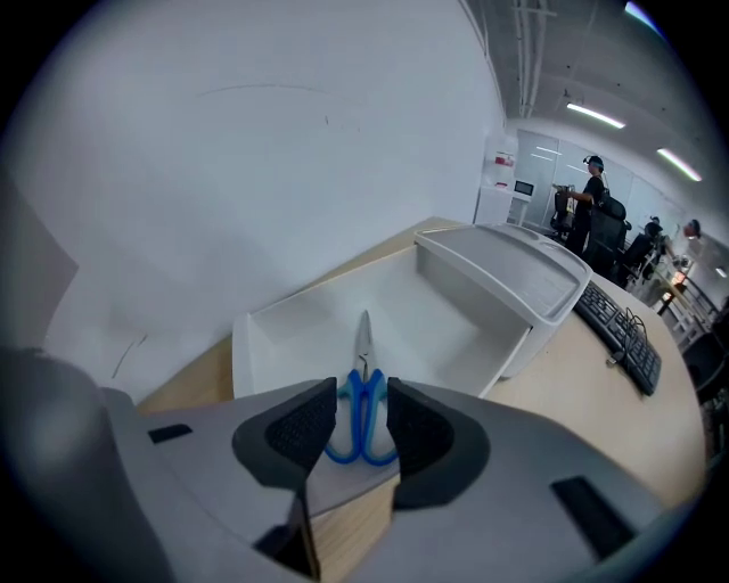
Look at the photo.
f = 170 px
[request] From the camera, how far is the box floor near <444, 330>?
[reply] Somewhere near 17.4 centimetres.
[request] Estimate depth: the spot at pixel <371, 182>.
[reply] Roughly 31.2 centimetres from the viewpoint.
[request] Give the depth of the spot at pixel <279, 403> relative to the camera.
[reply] Roughly 6.4 centimetres.
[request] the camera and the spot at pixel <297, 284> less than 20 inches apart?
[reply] Yes.
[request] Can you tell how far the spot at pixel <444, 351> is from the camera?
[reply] It's 15.7 centimetres away.
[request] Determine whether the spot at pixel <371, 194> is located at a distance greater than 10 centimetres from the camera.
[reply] Yes.
